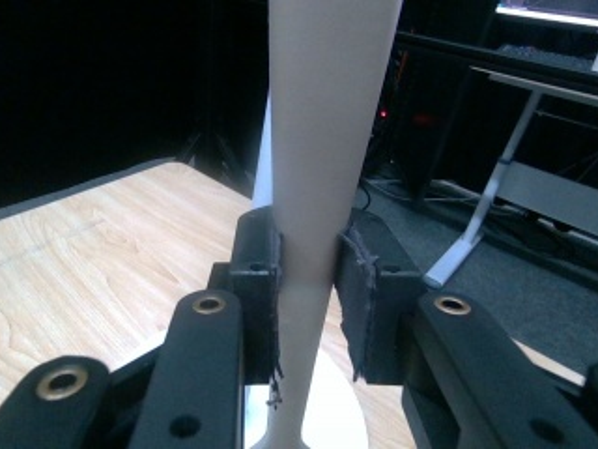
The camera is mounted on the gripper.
Query: distance point 410,79 and the spoon at 320,169
(Unit: centimeters) Round it. Write numbers in words.
Result: two hundred seventeen centimetres
Query: distance point 101,135 and point 585,158
(Unit: centimeters) Round it. Write numbers in words.
Result: one hundred eighty-six centimetres
Query: distance point 376,358 and point 0,105
(Unit: centimeters) Round it. Write numbers in words.
Result: one hundred fifty-one centimetres
